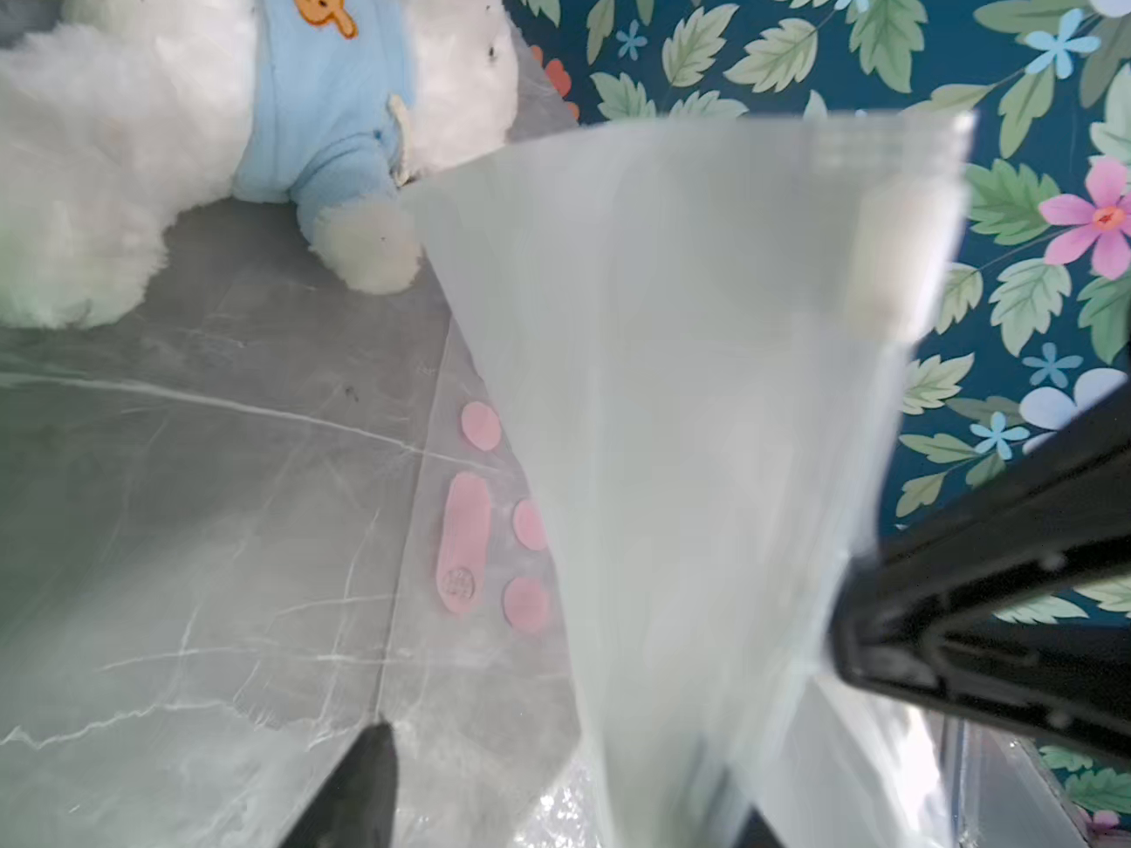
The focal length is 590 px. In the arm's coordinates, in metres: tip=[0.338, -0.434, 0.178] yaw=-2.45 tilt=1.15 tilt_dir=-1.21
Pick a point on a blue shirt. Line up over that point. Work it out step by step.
Blue shirt: at (320, 157)
Where the gripper would land: (275, 793)
Offset right in the image ≈ -0.049 m (as if seen from straight overhead; perspective puts the point's pixel right of the landing spot)
Offset up in the image ≈ 0.226 m
Image right, in the arm's axes = (cos(yaw), sin(yaw)) = (cos(-2.45), sin(-2.45)) = (-0.770, -0.638)
Image up, in the arm's axes = (-sin(yaw), cos(yaw)) = (0.638, -0.770)
Move = offset right · image right + offset up · image up = -0.049 · (-0.770, -0.638) + 0.226 · (0.638, -0.770) = (0.182, -0.143) m
New position = tip + move = (0.338, -0.434) + (0.182, -0.143) = (0.520, -0.577) m
Distance to move = √(0.182² + (-0.143)²) = 0.231 m
Already lined up (within 0.02 m)? 0.231 ≥ 0.02, so no
